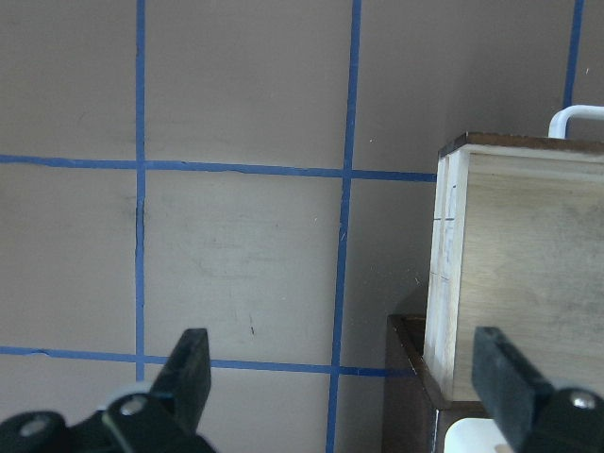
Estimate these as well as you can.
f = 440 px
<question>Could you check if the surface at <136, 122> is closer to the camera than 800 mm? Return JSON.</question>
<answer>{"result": true}</answer>
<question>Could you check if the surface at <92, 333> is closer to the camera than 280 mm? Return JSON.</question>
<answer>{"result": false}</answer>
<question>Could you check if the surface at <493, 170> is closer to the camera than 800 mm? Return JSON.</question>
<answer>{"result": true}</answer>
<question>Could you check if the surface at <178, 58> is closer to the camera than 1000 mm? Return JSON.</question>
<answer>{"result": true}</answer>
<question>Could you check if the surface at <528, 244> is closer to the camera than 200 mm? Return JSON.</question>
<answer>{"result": false}</answer>
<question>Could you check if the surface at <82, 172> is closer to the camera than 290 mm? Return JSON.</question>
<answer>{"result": false}</answer>
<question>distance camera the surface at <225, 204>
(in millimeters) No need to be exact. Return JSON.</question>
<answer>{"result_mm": 512}</answer>
